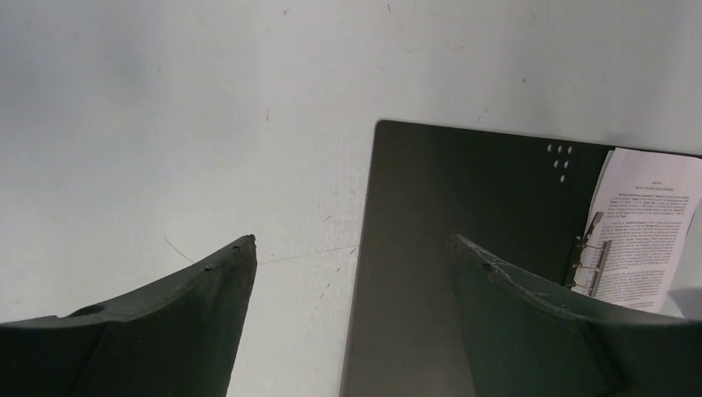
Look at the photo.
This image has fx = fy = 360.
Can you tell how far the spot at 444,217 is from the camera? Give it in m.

0.322

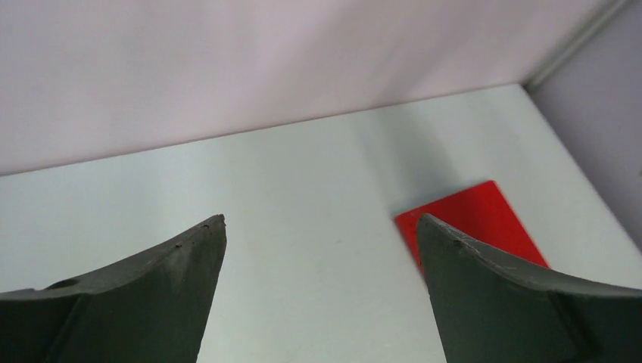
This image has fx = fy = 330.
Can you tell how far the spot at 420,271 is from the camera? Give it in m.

0.550

